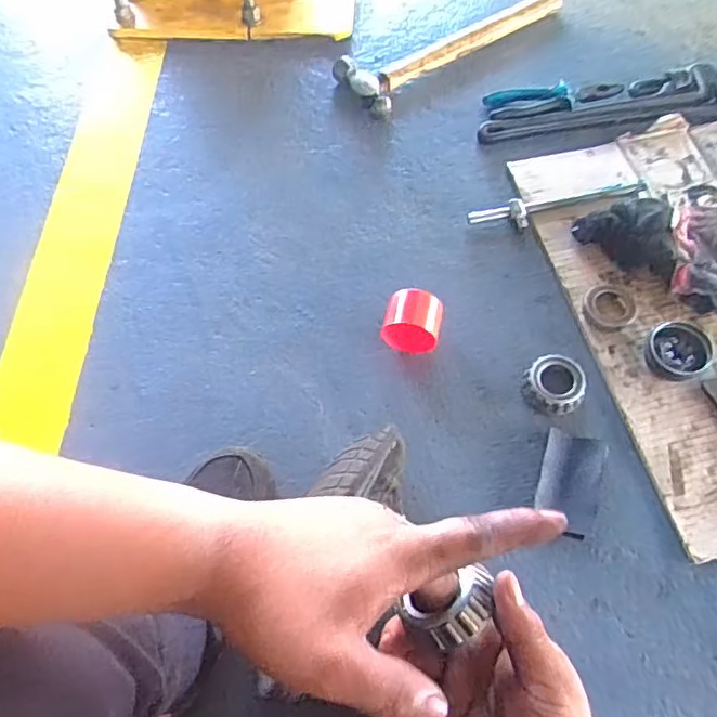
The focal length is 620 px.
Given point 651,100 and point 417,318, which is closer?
point 417,318

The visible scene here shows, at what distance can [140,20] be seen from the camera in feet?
3.371

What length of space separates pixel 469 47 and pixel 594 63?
7.52 inches

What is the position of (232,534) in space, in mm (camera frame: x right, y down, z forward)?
(-52, 72, 249)

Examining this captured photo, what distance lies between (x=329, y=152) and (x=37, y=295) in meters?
0.444

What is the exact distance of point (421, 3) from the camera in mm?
1061

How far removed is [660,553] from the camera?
64.7 cm

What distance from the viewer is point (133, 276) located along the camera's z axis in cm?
81.0

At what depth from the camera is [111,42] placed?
1023 mm

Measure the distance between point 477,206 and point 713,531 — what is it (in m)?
0.486

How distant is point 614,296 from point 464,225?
8.30 inches

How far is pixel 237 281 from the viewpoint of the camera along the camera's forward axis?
808 mm

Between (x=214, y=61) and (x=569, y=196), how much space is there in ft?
1.925

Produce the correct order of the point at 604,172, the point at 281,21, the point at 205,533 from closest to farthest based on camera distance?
the point at 205,533, the point at 604,172, the point at 281,21

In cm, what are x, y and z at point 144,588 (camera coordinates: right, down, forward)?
(-8.1, 8.7, 22.8)

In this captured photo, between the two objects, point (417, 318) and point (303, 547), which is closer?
point (303, 547)

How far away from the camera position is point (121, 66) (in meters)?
0.998

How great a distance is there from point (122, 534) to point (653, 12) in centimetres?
117.0

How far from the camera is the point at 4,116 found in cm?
94.1

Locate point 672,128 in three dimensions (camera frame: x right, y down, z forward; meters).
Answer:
(0.439, -0.321, 0.903)

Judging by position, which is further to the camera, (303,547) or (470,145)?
(470,145)

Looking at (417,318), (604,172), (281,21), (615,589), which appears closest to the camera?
(615,589)

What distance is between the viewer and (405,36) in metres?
1.024
